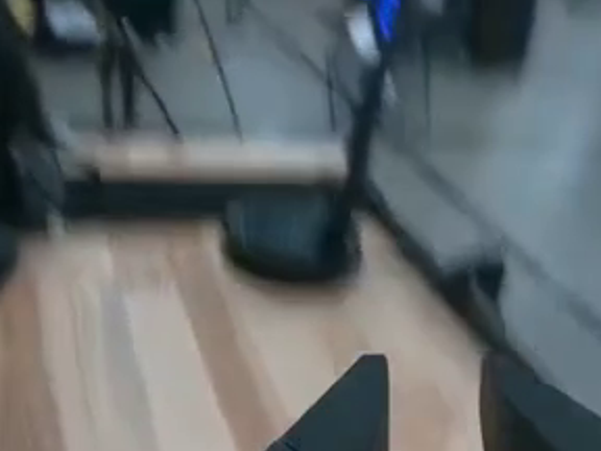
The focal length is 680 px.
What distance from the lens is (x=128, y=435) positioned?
0.414m

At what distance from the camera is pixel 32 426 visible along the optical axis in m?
0.410

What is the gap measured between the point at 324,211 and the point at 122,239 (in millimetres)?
184

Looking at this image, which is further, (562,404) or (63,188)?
(63,188)

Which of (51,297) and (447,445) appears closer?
(447,445)

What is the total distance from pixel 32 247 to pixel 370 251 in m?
0.296

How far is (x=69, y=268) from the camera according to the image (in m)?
0.554

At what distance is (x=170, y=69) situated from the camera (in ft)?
11.335

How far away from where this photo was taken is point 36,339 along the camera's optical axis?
47.8cm

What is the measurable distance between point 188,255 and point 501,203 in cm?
250.1

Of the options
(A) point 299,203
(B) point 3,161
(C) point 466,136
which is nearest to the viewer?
(B) point 3,161

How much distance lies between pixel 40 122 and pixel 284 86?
9.873 feet

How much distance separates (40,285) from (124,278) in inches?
2.39

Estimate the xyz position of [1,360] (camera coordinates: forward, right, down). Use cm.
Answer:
(45.5, -19.3, 8.8)

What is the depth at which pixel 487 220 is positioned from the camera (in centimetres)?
273.5

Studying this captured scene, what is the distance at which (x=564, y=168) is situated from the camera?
3.395 m

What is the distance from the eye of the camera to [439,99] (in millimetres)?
3959

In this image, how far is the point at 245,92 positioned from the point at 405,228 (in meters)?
2.763

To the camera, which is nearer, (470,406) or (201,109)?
(470,406)

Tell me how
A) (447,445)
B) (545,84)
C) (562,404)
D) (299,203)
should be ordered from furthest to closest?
1. (545,84)
2. (299,203)
3. (447,445)
4. (562,404)

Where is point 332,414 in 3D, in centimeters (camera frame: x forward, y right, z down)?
(8.1, 0.4, 2.3)

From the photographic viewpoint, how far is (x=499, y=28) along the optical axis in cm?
50.7

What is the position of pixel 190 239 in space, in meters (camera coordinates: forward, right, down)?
(0.625, -0.097, 0.013)
